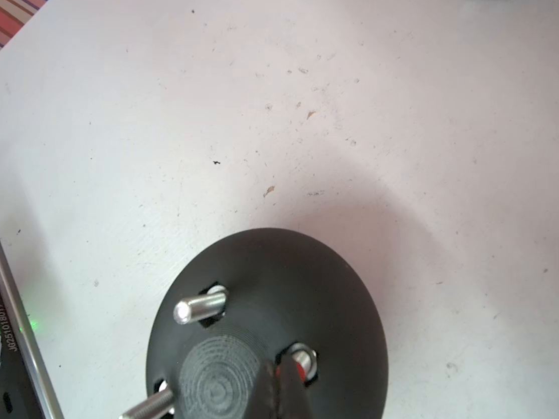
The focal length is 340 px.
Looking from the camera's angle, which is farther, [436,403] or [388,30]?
[388,30]

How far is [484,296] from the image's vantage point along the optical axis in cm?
21.3

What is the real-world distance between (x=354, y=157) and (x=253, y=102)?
0.094 m

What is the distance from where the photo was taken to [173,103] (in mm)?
293

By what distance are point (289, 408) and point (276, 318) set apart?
0.053 m

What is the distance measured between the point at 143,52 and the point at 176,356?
27.5 cm

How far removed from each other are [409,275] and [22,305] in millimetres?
329

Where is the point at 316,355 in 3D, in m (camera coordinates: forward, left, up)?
(0.128, -0.014, -0.050)

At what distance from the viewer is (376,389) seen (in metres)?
0.141

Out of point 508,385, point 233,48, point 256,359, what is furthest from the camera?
point 233,48

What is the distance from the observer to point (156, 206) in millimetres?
283

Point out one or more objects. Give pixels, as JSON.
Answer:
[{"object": "red screw protection sleeve", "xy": [300, 372]}]

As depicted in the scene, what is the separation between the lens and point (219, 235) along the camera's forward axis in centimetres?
26.4

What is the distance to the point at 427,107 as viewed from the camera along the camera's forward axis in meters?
0.237

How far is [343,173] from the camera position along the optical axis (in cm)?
24.6

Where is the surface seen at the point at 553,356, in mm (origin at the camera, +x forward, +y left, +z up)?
(200, -158, -78)

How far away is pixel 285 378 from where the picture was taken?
0.283 ft

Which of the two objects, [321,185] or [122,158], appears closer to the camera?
[321,185]
